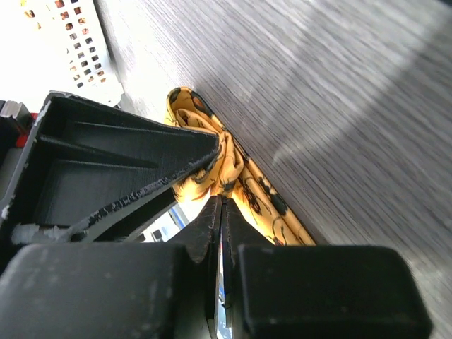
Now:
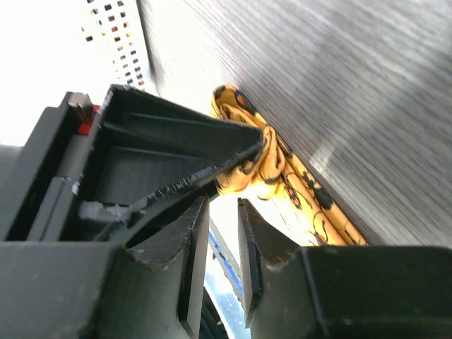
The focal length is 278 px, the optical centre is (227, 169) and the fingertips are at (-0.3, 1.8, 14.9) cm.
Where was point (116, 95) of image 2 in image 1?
[55, 104]
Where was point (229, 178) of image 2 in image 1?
[182, 188]
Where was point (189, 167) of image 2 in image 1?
[139, 179]
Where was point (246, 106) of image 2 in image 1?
[203, 108]
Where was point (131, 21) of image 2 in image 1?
[83, 7]
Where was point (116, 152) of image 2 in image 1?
[59, 166]
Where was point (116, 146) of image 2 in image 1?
[59, 159]
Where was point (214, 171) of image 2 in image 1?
[165, 183]
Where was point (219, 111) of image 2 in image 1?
[174, 116]
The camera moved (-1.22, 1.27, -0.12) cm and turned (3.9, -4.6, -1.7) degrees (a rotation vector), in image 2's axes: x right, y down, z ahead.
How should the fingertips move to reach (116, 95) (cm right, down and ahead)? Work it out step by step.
Match in image 1: (55, 104)
Lens distortion: small
Without the rotation = (55, 104) rotated by (-3.9, 4.6, 1.7) degrees = (88, 122)
Shift in x = 88 − 116 = -28 px
Pixels from centre = 88 − 227 = -139 px
Depth = (focal length × move right − pixels from centre × move ahead) ÷ shift = (278 × (-1.22) − (-139) × (-0.12)) ÷ (-28) = (-339.16 − 16.68) ÷ (-28) = -355.84 ÷ (-28) = 12.7 cm
Right of the camera = (x − centre x) × depth ÷ focal length = (116 − 227) × 12.7 ÷ 278 = -5.1 cm
Down from the camera = (y − centre y) × depth ÷ focal length = (95 − 169) × 12.7 ÷ 278 = -3.4 cm
From the fingertips = (right, down, depth) − fingertips = (-5.1, -3.4, 12.7) − (-0.3, 1.8, 14.9) = (-4.8, -5.2, -2.2) cm
Between the fingers? no
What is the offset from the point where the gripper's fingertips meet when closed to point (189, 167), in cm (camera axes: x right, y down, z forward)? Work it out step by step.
Match in image 1: (139, 179)
Lens distortion: small
Without the rotation = (139, 179) rotated by (-3.9, 4.6, 1.7) degrees = (162, 195)
Shift in y = 195 − 167 = 28 px
Pixels from centre = 195 − 169 = 26 px
Depth = (focal length × move down − pixels from centre × move ahead) ÷ shift = (278 × 1.27 − 26 × (-0.12)) ÷ 28 = (353.06 − (-3.12)) ÷ 28 = 356.18 ÷ 28 = 12.7 cm
Right of the camera = (x − centre x) × depth ÷ focal length = (189 − 227) × 12.7 ÷ 278 = -1.7 cm
Down from the camera = (y − centre y) × depth ÷ focal length = (167 − 169) × 12.7 ÷ 278 = -0.1 cm
From the fingertips = (right, down, depth) − fingertips = (-1.7, -0.1, 12.7) − (-0.3, 1.8, 14.9) = (-1.4, -1.9, -2.2) cm
Between the fingers? no
